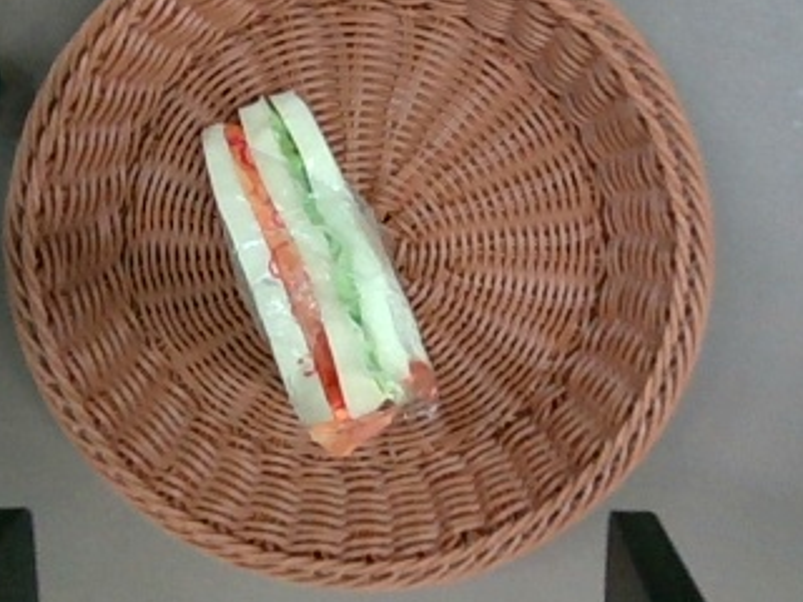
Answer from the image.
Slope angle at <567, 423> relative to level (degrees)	62°
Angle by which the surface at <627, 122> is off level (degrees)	66°
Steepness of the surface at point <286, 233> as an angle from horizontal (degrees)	42°
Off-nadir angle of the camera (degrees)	16°
